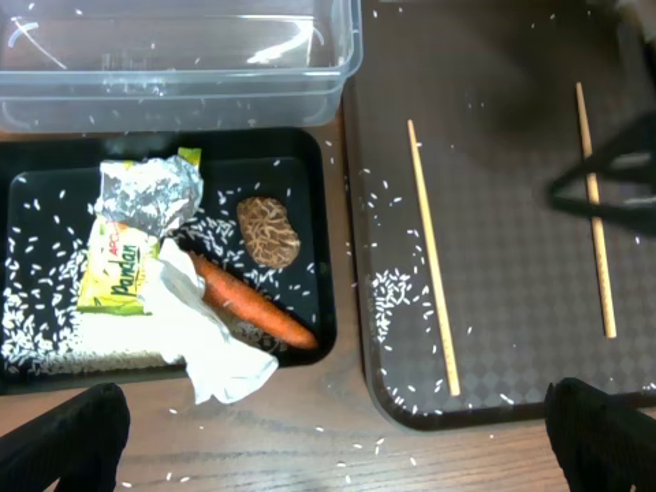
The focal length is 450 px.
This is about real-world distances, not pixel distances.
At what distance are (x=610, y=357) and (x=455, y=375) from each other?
0.138 m

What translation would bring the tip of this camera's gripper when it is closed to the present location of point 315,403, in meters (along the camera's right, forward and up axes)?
(-0.011, 0.260, -0.093)

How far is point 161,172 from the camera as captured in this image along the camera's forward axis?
35.8 cm

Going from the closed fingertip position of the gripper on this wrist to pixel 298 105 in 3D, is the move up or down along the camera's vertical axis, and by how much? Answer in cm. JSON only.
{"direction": "up", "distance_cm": 14.6}

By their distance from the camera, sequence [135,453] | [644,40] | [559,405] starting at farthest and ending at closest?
[644,40] → [135,453] → [559,405]

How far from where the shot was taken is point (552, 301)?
379 mm

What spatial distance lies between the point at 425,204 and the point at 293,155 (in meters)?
0.123

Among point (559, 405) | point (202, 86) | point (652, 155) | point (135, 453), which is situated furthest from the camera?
point (135, 453)

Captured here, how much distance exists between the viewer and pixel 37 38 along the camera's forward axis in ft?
1.316

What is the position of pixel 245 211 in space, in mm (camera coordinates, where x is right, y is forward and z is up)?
(-66, 359, 28)

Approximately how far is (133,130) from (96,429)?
0.345m

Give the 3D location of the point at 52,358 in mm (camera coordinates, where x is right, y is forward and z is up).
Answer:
(-214, 347, -88)

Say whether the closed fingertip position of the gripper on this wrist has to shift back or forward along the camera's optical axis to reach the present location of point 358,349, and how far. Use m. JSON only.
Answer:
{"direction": "forward", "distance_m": 0.269}

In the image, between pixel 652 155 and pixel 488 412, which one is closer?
pixel 652 155

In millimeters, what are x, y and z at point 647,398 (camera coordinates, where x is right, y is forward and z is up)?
(271, 367, -130)

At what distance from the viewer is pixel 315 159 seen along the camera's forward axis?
1.215 feet

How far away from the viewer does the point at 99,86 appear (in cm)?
30.2

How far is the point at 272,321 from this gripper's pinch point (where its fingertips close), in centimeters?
25.3

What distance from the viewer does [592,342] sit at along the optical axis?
374 millimetres

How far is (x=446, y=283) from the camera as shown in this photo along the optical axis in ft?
1.236

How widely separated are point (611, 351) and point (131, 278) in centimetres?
40.2

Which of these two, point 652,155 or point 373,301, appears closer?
point 652,155

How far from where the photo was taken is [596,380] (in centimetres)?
36.8

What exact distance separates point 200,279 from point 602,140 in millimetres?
383

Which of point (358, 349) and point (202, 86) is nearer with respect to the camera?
point (202, 86)

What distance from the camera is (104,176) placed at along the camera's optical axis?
35.9 centimetres

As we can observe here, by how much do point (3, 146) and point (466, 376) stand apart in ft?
1.342
